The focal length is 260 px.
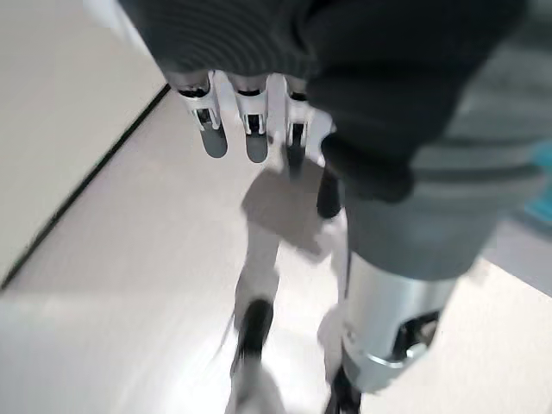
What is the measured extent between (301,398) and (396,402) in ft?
0.787

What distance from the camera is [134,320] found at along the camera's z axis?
0.654m

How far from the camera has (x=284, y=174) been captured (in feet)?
2.485

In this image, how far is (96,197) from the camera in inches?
26.57

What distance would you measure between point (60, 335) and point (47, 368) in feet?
0.255

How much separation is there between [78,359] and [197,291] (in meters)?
0.305

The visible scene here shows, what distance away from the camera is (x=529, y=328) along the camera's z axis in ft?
2.547

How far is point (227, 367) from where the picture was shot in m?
0.668

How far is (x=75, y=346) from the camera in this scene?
0.629m

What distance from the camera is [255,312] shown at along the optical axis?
66.0 centimetres

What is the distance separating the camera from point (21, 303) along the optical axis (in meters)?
0.622

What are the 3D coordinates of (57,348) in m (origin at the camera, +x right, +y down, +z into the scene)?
(-0.503, 0.284, 0.622)

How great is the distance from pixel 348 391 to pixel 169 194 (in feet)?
2.143

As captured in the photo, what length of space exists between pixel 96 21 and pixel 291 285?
0.684 m

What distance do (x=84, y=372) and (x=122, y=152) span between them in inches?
21.41

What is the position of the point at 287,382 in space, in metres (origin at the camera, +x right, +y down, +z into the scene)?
(0.039, 0.399, 0.680)

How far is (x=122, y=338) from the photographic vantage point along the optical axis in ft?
2.119

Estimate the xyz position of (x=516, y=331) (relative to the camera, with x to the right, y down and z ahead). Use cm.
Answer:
(70.2, 30.4, 76.7)
